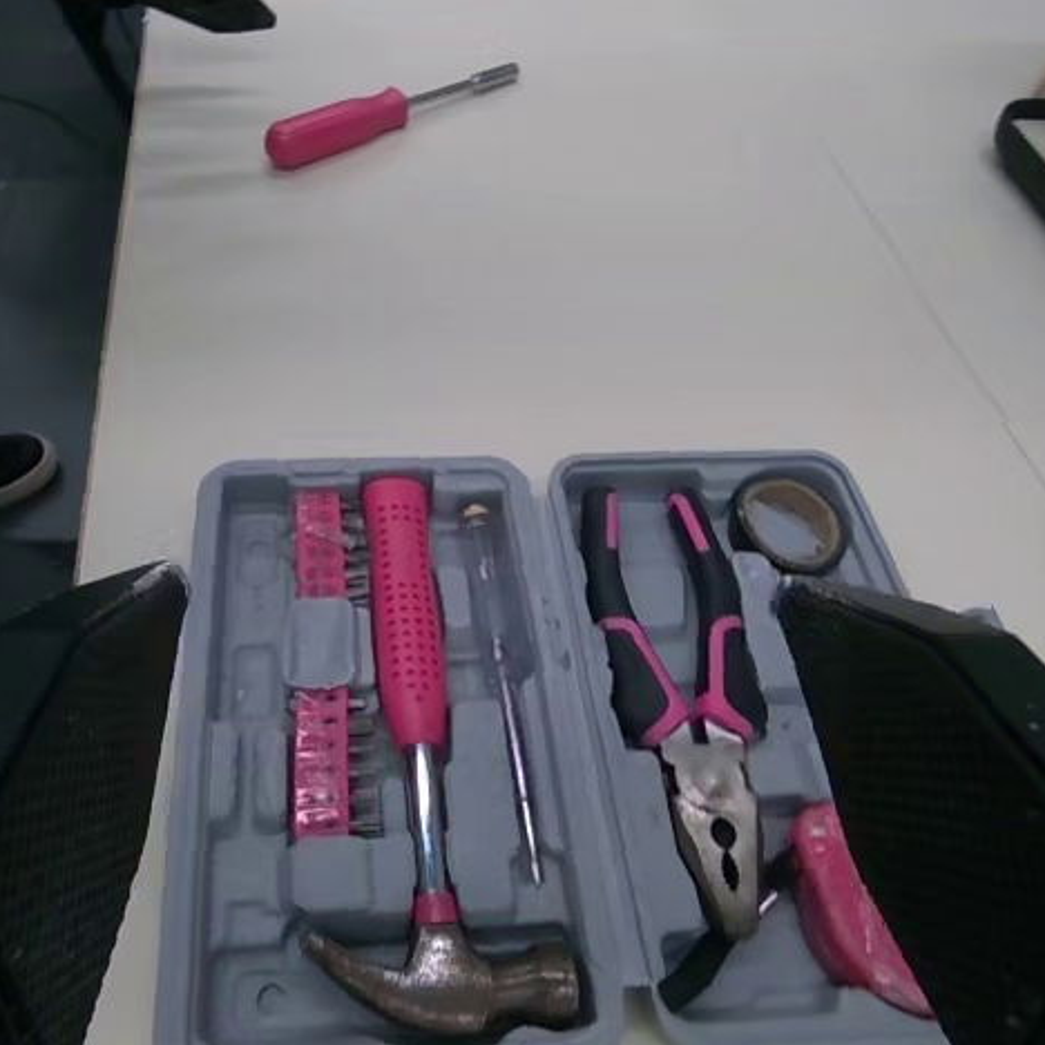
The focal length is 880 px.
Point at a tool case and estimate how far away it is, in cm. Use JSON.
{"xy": [244, 996], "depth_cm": 22.8}
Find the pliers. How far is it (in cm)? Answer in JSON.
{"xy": [700, 735], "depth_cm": 27.4}
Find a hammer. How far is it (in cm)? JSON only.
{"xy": [447, 992], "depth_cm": 22.6}
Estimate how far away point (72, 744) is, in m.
0.070
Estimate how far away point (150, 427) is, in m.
0.351
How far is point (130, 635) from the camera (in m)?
0.084
